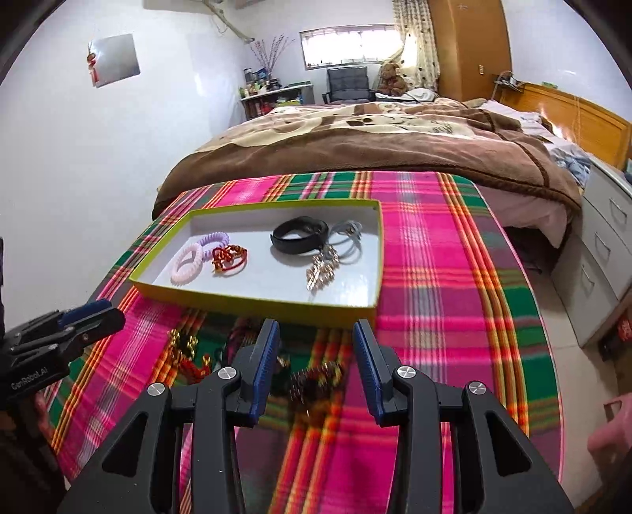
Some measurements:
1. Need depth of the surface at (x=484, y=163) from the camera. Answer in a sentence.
From where the picture was taken, the surface at (x=484, y=163) is about 56.0 centimeters away.
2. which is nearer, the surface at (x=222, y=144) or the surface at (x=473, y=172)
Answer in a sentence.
The nearer to the camera, of the surface at (x=222, y=144) and the surface at (x=473, y=172), is the surface at (x=473, y=172).
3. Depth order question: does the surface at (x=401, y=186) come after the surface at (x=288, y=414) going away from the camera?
yes
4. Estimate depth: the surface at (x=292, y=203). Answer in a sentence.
The surface at (x=292, y=203) has a depth from the camera of 29.5 centimeters.
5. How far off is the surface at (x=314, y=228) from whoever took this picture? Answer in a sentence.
The camera sees the surface at (x=314, y=228) at a depth of 27.2 centimeters.
